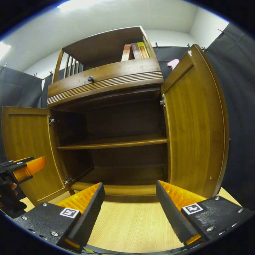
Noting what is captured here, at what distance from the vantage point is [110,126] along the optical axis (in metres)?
0.827

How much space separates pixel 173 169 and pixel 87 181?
0.550 metres

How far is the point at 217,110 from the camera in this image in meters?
0.114

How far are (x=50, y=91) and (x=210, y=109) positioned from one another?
0.666m

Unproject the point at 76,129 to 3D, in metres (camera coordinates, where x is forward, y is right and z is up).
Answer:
(0.734, -0.356, -0.017)

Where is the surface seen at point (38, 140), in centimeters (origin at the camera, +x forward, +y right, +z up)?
(44.6, -45.6, -7.4)

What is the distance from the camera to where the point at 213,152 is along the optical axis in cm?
12.8

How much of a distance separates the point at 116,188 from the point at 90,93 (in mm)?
552

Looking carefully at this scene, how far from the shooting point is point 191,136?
21.2 centimetres

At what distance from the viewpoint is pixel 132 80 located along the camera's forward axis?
0.407 meters

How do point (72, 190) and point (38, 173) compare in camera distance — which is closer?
point (38, 173)

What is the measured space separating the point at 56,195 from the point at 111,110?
2.498ft

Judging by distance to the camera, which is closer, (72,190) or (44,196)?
(44,196)

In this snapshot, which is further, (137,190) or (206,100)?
(137,190)

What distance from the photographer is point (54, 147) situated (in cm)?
52.5

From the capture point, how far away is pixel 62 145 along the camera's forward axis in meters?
0.587

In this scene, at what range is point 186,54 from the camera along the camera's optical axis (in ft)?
0.480
